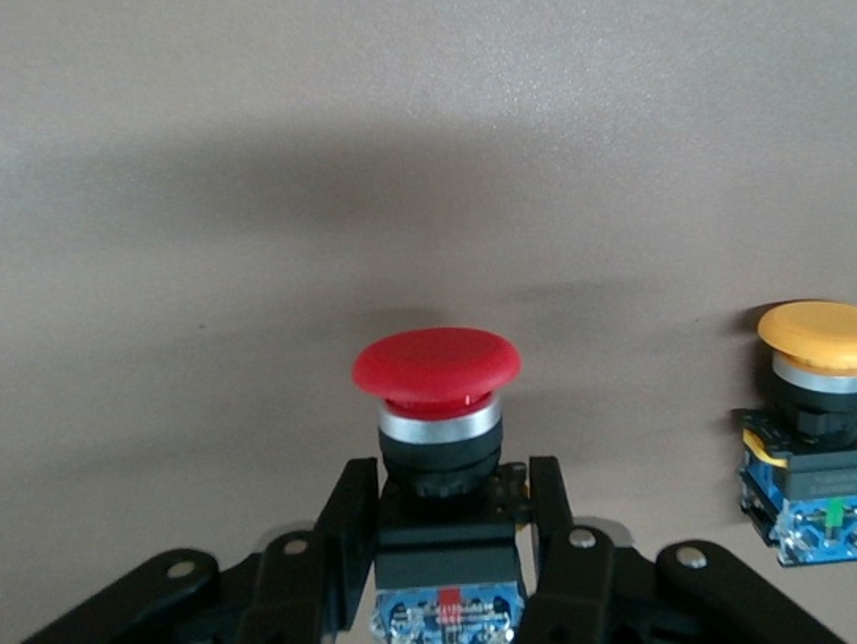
Relative to the red button at [437, 374], is the orange-yellow button at [827, 336] on the left or the right in the image?

right

Quick one: the red button at [437, 374] wider than 9 cm?

no

